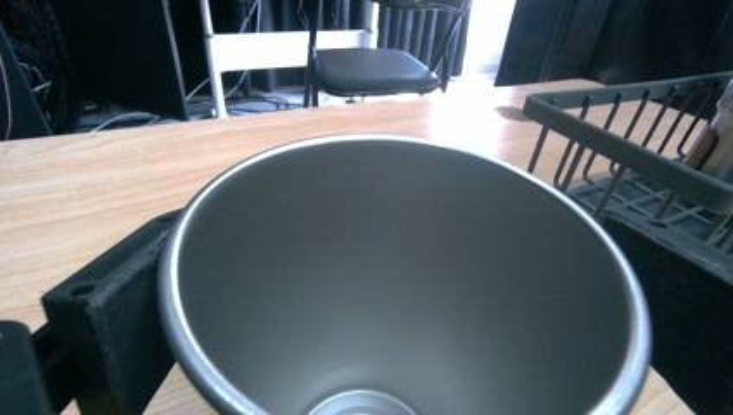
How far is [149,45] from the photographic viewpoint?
53.30 inches

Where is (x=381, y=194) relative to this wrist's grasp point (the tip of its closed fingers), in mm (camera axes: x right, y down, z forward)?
(-5, -11, -6)

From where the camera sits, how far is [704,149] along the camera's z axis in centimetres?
24.2

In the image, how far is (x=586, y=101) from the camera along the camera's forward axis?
0.202 metres

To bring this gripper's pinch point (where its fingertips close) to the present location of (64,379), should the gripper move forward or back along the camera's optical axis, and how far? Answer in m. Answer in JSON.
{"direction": "back", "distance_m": 0.060}

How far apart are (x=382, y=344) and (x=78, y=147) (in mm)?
326

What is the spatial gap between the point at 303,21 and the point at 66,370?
2070mm

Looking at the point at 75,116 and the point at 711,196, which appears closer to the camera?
the point at 711,196

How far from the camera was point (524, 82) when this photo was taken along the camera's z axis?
4.747 feet

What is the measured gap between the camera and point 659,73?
124.1 cm

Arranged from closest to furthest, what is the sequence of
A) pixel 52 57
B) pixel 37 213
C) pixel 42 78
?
pixel 37 213 → pixel 42 78 → pixel 52 57

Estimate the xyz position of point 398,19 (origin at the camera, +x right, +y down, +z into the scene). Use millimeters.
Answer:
(181, -1074, 2134)

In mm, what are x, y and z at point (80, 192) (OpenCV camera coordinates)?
(-201, -11, 262)

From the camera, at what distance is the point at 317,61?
1.155 metres

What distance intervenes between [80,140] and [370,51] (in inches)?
44.28

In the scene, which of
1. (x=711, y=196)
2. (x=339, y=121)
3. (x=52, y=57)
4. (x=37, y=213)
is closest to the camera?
(x=711, y=196)

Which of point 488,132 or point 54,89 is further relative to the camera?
point 54,89

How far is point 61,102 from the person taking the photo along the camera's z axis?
1415 mm

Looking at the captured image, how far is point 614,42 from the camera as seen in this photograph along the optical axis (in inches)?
52.84

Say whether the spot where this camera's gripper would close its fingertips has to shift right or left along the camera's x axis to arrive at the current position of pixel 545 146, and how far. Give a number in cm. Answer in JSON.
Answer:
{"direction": "right", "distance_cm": 17.3}

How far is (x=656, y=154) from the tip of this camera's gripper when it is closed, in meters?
0.101

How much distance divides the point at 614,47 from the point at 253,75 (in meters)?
1.660

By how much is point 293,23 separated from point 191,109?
2.202 ft

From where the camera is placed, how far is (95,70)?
1.536m

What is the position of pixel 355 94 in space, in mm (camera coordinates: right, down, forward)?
(-33, -325, 1073)

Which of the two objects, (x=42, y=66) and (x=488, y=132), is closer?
(x=488, y=132)

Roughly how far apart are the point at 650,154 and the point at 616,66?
1.552 m
